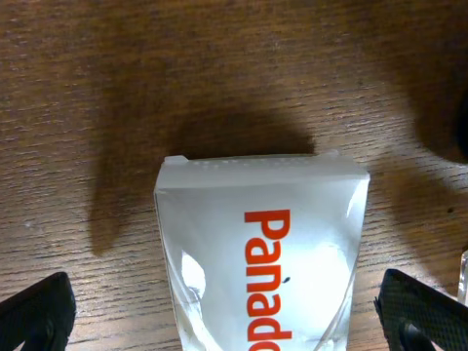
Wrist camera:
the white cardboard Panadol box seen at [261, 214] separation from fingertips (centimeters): 3.4
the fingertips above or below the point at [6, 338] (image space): above
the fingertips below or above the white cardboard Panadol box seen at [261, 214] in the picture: below
